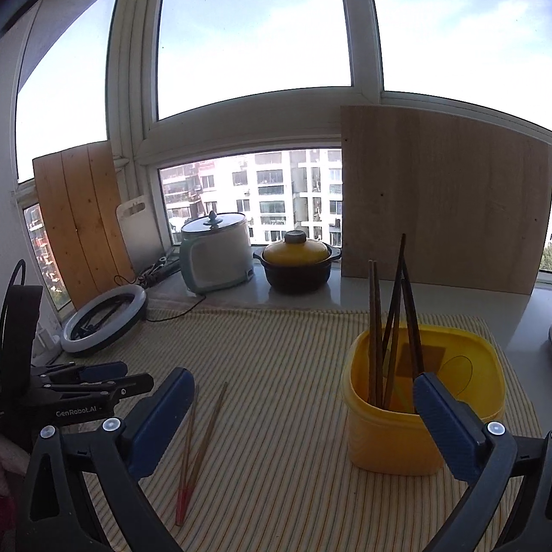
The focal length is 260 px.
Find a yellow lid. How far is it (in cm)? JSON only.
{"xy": [295, 251], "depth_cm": 56.0}
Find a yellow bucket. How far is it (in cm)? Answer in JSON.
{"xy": [390, 442], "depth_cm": 18.4}
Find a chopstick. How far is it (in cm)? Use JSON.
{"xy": [188, 493], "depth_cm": 21.6}
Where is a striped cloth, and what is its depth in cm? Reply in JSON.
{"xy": [279, 483], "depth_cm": 23.7}
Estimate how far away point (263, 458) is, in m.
0.265
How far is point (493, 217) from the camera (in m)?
0.480
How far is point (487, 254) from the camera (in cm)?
52.3
